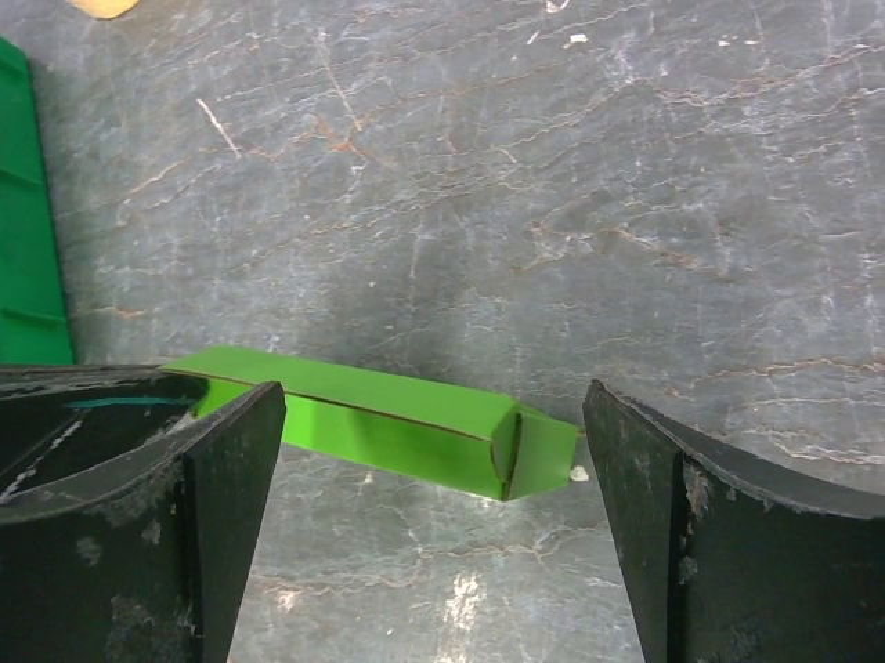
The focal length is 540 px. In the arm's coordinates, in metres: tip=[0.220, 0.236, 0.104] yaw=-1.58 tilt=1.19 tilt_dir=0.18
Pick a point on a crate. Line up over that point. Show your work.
Crate: at (35, 337)
Going straight down, the gripper lands at: (443, 401)
Gap right in the picture ≈ -0.302 m
Gap up in the picture ≈ 0.066 m
Picture right, in the arm's axes = (cos(yaw), sin(yaw)) = (cos(-1.58), sin(-1.58)) = (-0.009, -1.000)
Picture up, in the arm's axes = (-sin(yaw), cos(yaw)) = (1.000, -0.009)
Move = gap right * picture right + gap up * picture up = -0.302 * (-0.009, -1.000) + 0.066 * (1.000, -0.009) = (0.069, 0.301) m
Target = tip + move = (0.220, 0.236) + (0.069, 0.301) = (0.289, 0.537) m
Distance to move = sqrt(0.069^2 + 0.301^2) = 0.309 m
Lined up before the move (within 0.02 m)? 0.309 >= 0.02, so no
